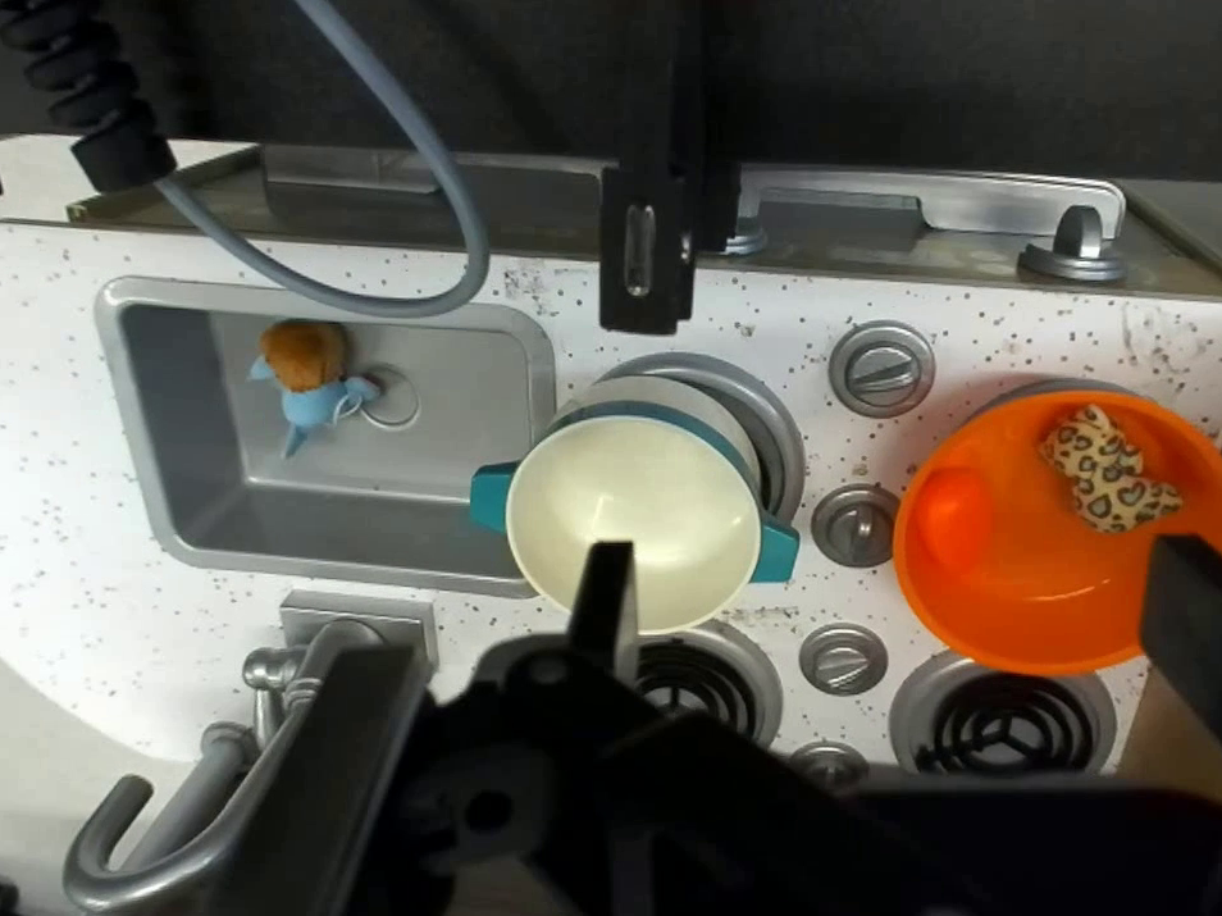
<question>From end to end, how long is the small leopard-print toy?
A: 0.062 metres
B: 0.033 metres
C: 0.018 metres</question>
<answer>A</answer>
<question>Verify: width of the small leopard-print toy > 0.073 metres?
A: No
B: Yes</question>
<answer>A</answer>
<question>The small leopard-print toy at column 1086, row 450 and the orange bowl at column 1024, row 584: distance?
A: 0.047 metres
B: 0.145 metres
C: 0.069 metres
D: 0.100 metres</question>
<answer>D</answer>
<question>I want to know how far the small leopard-print toy is from the camera.
A: 0.449 metres
B: 0.268 metres</question>
<answer>A</answer>
<question>How far does the orange bowl lie from the point of view of this shot?
A: 1.024 metres
B: 0.517 metres</question>
<answer>B</answer>
